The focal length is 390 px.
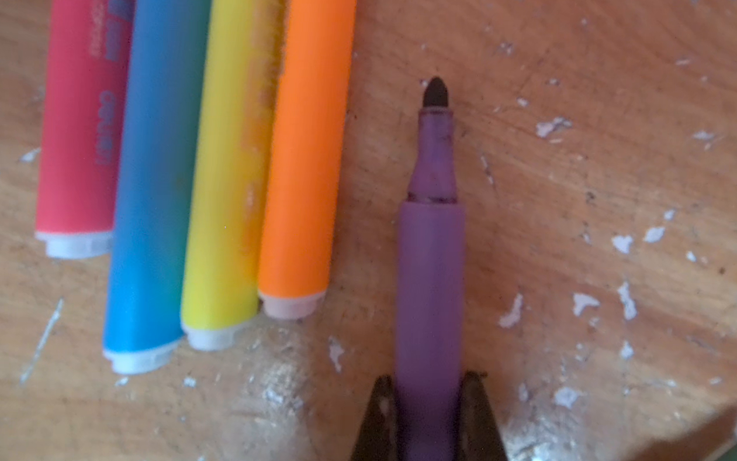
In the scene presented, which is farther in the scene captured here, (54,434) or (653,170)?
(54,434)

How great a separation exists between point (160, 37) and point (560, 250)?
0.101 m

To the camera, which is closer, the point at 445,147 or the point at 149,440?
the point at 445,147

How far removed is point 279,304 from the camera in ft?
0.298

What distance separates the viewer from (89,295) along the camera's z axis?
0.357 feet

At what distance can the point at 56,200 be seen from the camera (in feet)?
0.298

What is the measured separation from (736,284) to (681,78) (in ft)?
0.167

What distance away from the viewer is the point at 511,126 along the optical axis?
3.59 inches

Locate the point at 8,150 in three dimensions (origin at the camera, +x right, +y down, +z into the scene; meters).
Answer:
(-0.085, -0.019, 0.105)

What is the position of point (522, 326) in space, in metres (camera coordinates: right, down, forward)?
(0.039, 0.022, 0.099)

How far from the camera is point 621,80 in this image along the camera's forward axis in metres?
0.086

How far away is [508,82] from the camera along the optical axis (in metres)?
0.090

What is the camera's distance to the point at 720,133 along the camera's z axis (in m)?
0.086

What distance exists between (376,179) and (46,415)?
0.319 ft

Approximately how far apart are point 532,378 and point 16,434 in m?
0.128

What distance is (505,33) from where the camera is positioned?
88 millimetres

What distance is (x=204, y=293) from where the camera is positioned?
0.091 metres

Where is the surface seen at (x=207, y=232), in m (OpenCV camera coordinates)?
(-0.033, 0.000, 0.088)

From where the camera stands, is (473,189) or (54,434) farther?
(54,434)

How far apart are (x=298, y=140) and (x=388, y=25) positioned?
0.115 ft

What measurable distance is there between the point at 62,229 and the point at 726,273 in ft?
0.504
